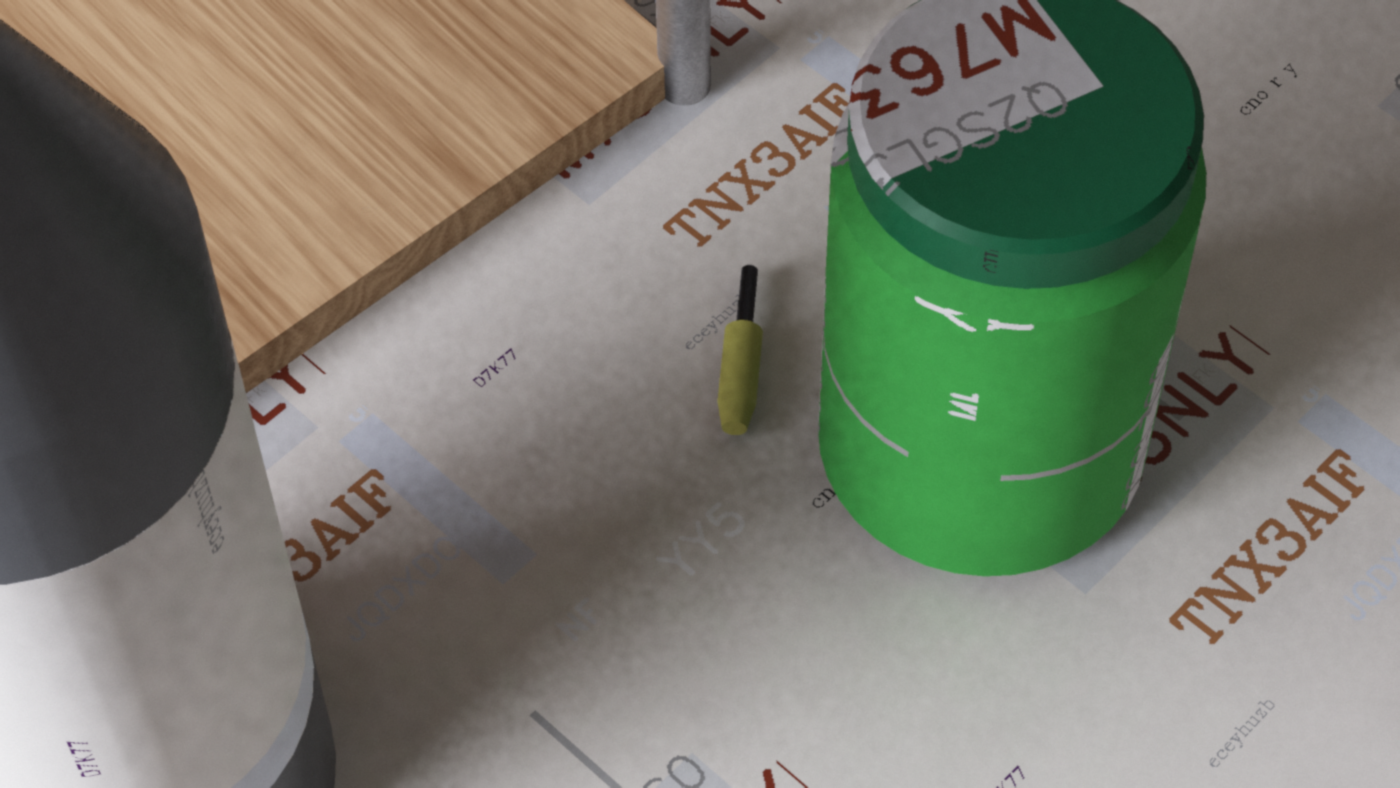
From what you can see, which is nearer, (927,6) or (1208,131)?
(927,6)

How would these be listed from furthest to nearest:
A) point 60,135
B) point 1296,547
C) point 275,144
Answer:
1. point 275,144
2. point 1296,547
3. point 60,135

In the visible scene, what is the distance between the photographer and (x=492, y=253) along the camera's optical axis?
68.5 centimetres

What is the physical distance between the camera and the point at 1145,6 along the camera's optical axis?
72.5 cm

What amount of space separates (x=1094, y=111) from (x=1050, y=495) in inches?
3.64

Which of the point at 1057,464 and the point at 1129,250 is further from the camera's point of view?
the point at 1057,464

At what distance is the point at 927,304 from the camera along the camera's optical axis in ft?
1.808

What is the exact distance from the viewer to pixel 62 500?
45.0cm

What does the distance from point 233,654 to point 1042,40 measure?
194 millimetres

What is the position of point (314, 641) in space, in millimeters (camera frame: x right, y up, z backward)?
(-84, -54, -629)

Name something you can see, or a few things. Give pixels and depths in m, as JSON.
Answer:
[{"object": "plug", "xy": [740, 360], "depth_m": 0.657}]

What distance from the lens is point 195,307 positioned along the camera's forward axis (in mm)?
454

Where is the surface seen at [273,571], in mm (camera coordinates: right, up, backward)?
(-78, -33, -529)

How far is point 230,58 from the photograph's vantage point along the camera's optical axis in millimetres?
702

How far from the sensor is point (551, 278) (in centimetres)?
68.1

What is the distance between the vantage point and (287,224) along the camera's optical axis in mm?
674

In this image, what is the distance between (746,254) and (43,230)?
0.927 ft

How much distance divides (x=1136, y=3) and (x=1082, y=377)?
0.188 metres
